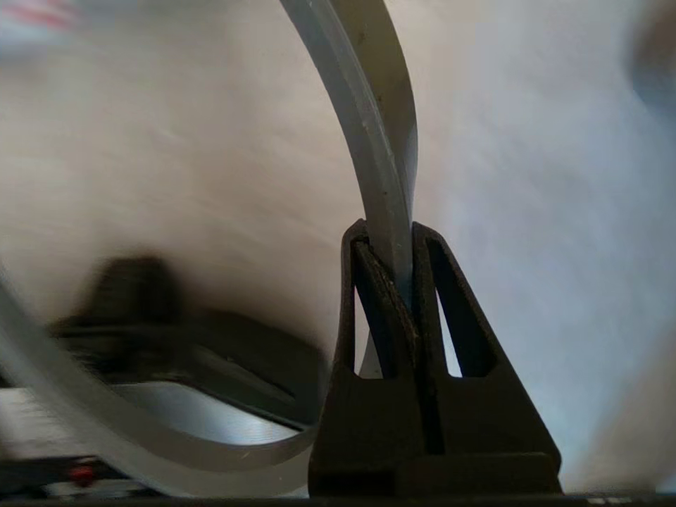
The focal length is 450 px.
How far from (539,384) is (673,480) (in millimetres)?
436

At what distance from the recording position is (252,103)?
20.93 inches

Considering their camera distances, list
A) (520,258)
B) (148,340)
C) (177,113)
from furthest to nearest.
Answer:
(520,258), (177,113), (148,340)

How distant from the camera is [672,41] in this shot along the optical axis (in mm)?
433

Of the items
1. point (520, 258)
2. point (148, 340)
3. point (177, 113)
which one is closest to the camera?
point (148, 340)

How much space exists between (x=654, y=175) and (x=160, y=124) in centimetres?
63.5

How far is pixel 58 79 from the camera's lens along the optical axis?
1.694ft

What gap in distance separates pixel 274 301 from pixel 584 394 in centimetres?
56.2

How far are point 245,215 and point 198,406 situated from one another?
10.45 inches

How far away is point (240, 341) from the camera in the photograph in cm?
58.5

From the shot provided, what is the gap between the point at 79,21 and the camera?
48.8 centimetres

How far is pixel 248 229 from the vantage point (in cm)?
61.3

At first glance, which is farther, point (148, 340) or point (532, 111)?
point (532, 111)

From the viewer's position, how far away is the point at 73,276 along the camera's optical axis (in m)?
0.64

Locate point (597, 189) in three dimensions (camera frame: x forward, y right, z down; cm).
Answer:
(59.0, 35.0, -8.6)

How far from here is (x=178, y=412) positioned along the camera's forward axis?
41.6 centimetres

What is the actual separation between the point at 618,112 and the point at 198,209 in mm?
544

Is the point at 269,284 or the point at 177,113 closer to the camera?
the point at 177,113

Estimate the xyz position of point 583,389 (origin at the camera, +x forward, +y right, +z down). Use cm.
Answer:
(76.1, 42.7, 23.7)

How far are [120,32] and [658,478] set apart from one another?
118.4 centimetres

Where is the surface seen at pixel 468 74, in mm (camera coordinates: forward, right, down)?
(516, 151, -207)

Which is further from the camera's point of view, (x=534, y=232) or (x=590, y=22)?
(x=534, y=232)

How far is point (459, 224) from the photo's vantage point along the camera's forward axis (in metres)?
0.61
